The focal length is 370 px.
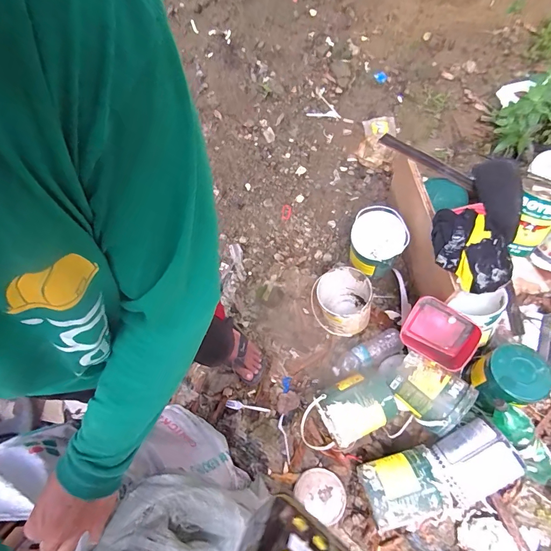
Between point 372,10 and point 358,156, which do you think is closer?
point 358,156

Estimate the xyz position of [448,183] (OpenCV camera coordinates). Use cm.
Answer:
(57.9, -30.7, 123.8)

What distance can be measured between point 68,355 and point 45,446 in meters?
0.460

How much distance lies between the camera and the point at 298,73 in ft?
5.946

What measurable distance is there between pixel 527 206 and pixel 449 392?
591 millimetres

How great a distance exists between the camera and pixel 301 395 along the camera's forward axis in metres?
1.239

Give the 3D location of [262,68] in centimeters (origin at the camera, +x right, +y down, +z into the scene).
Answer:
(-6.5, -102.7, 183.6)

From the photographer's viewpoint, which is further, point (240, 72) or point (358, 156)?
point (240, 72)

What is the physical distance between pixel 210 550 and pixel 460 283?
0.841 metres

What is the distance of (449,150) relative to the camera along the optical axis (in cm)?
155.3

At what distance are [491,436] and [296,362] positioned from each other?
1.973ft

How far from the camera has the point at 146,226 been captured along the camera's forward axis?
0.226 meters

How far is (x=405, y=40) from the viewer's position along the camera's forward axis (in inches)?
71.85

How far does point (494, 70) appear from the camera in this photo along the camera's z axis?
5.296ft

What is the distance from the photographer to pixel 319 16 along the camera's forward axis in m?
1.903

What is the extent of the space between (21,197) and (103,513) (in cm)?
44.4

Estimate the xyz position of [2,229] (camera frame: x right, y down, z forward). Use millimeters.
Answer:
(-125, -21, 170)

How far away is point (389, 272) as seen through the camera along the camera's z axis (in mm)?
1377

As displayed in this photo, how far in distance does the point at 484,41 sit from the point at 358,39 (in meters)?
0.558

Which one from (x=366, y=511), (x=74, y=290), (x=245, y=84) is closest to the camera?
(x=74, y=290)

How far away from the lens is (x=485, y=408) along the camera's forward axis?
44.91 inches

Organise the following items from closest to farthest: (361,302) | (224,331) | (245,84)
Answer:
(224,331) → (361,302) → (245,84)

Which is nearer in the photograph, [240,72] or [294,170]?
[294,170]
